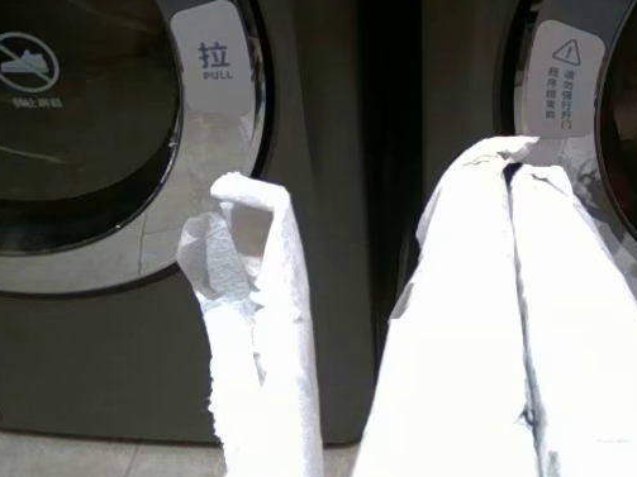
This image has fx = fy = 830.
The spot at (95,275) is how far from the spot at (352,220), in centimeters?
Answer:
26.4 cm
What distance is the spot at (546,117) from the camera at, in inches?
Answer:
24.8 in
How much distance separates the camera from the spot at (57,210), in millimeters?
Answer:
841 mm
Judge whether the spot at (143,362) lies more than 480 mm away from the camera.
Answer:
yes
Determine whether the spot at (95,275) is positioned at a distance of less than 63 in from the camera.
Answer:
yes
